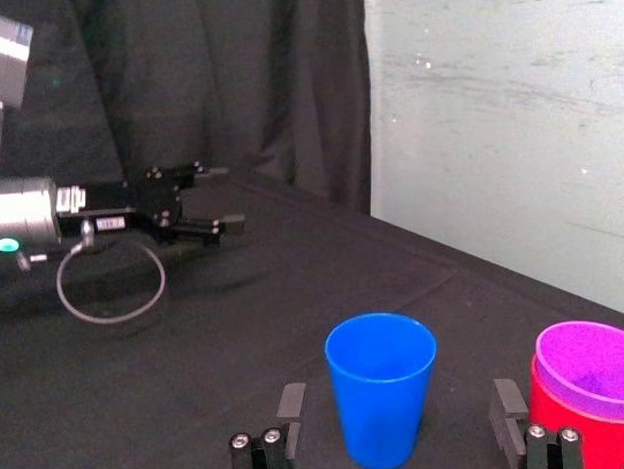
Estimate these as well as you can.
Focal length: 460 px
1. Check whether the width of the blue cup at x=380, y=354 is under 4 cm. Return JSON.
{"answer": false}
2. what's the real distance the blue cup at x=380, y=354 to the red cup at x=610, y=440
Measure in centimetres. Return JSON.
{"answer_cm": 14.0}
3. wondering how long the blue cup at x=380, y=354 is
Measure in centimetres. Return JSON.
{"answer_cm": 9.4}
